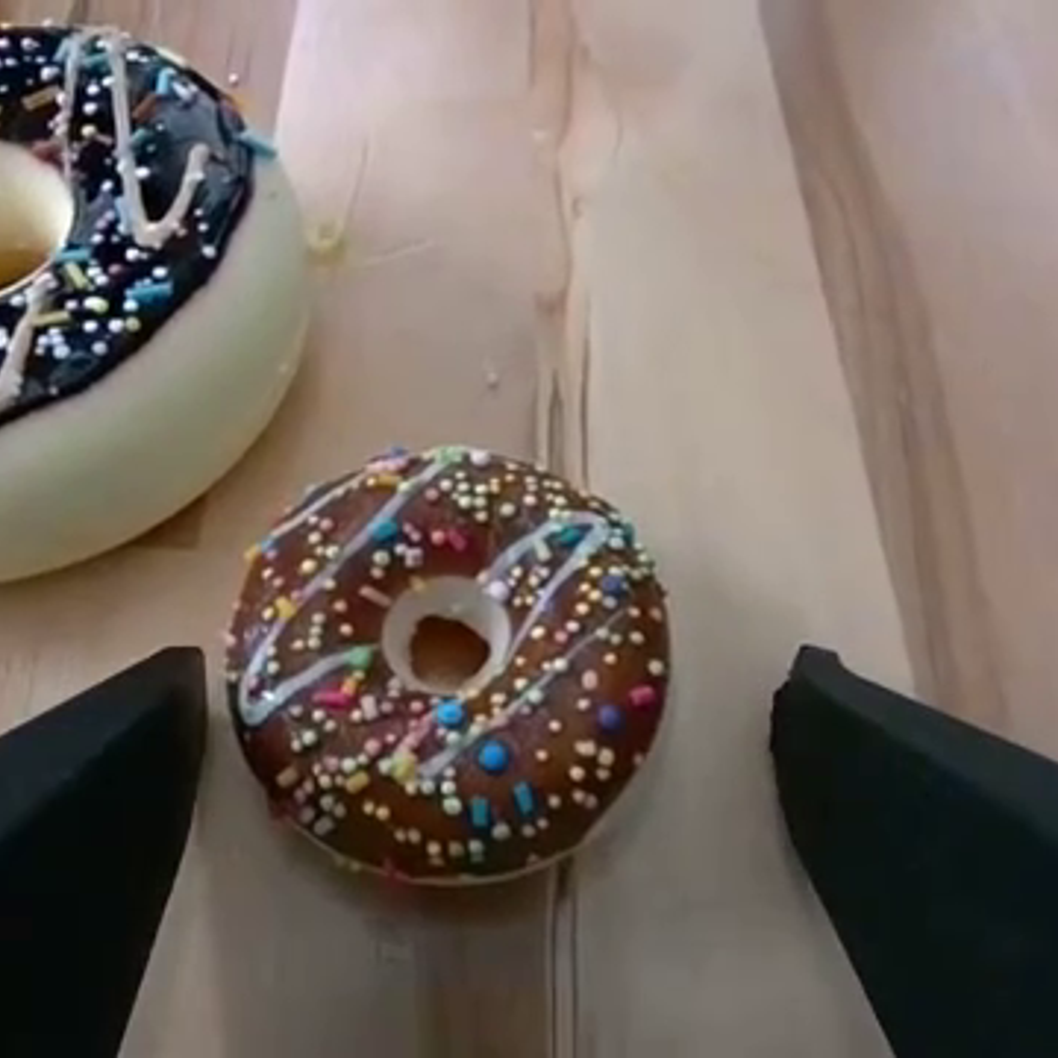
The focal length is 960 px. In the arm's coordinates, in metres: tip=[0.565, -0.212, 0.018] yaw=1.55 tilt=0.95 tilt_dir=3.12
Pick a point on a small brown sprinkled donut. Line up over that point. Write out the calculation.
Small brown sprinkled donut: pixel (454, 662)
Going straight down, the gripper lands at: (504, 704)
Offset right in the picture ≈ -0.006 m
Offset up in the picture ≈ 0.001 m
Picture right, in the arm's axes = (cos(yaw), sin(yaw)) = (cos(1.55), sin(1.55)) = (0.021, 1.000)
Picture up, in the arm's axes = (-sin(yaw), cos(yaw)) = (-1.000, 0.021)
Move = offset right × picture right + offset up × picture up = -0.006 × (0.021, 1.000) + 0.001 × (-1.000, 0.021) = (-0.001, -0.006) m
Goal = tip + move = (0.565, -0.212) + (-0.001, -0.006) = (0.564, -0.218) m
Length of the move = √((-0.001)² + (-0.006)²) = 0.006 m
Lined up already (within 0.02 m)? 0.006 < 0.02, so yes
